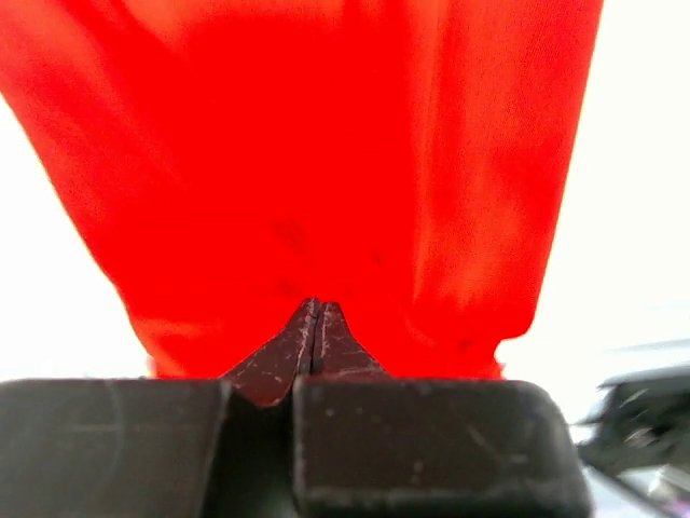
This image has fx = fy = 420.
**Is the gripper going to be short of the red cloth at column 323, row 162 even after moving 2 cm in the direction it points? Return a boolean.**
True

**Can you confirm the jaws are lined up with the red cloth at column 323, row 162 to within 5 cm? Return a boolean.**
True

